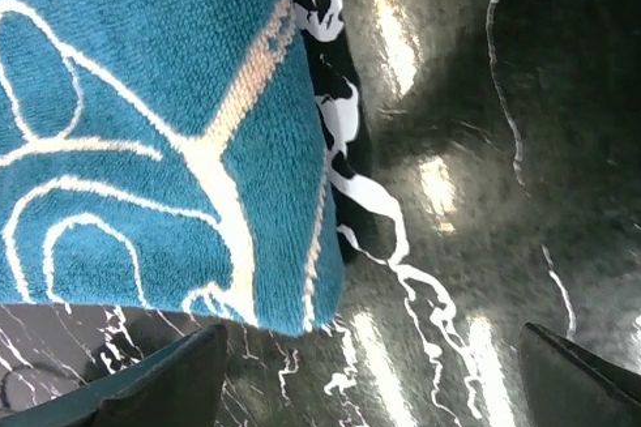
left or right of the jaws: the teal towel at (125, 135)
left
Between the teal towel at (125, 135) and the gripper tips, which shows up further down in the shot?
the gripper tips
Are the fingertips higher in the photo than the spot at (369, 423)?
yes
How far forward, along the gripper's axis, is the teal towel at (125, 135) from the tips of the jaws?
about 0.050 m
